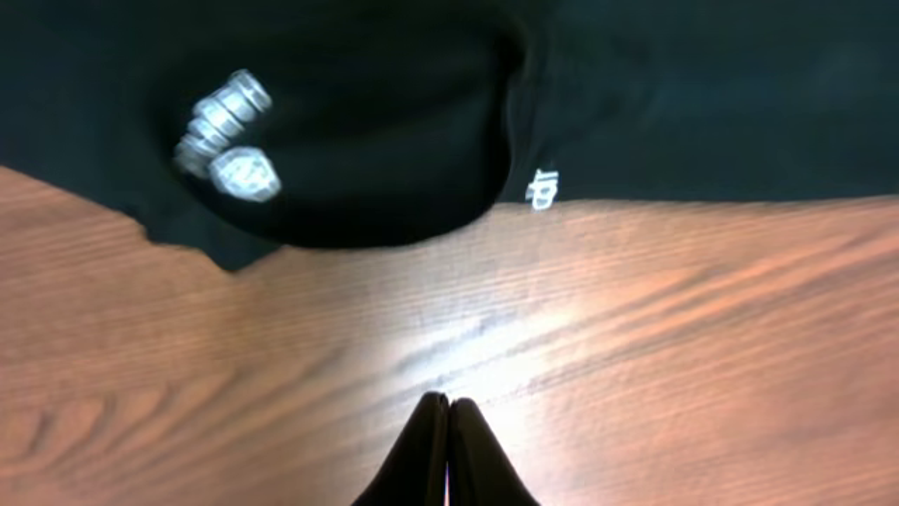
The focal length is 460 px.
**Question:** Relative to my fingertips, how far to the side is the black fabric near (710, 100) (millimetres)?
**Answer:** Looks like 101 millimeters to the right.

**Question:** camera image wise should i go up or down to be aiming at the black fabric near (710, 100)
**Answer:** Looks like up.

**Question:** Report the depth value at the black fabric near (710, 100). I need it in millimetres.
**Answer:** It's about 176 millimeters away.

